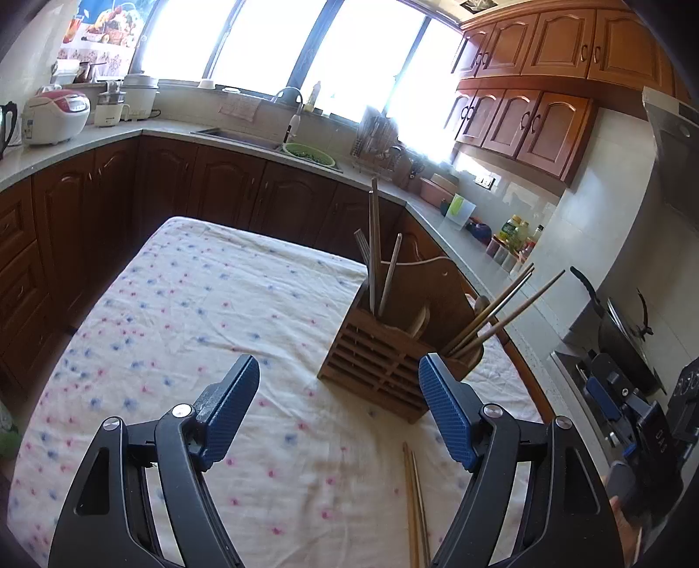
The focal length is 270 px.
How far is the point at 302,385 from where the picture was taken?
299 millimetres

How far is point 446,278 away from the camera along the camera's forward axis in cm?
28.3

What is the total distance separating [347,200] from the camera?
1267 mm

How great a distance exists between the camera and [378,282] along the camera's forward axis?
0.255m

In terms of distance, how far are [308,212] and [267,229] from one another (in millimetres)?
227

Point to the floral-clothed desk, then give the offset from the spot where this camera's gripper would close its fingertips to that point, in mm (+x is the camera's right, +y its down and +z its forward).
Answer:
[197,306], offset (-187, -8, 198)

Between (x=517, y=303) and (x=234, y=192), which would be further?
(x=234, y=192)

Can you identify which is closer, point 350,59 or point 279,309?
point 279,309

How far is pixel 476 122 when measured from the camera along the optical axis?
1203 millimetres

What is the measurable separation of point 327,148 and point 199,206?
2.876 feet

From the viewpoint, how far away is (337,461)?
233mm

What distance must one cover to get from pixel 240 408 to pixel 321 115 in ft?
5.864

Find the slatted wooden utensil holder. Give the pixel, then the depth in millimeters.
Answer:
(385, 363), 276 millimeters

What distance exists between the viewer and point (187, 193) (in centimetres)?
114.6

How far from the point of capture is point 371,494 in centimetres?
21.0

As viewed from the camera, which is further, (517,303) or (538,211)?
(538,211)

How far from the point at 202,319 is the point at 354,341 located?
0.194m

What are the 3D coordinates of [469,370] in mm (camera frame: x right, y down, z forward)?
(138, 86, 246)

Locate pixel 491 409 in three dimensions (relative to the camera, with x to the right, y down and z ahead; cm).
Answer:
(5.1, 4.1, 7.2)
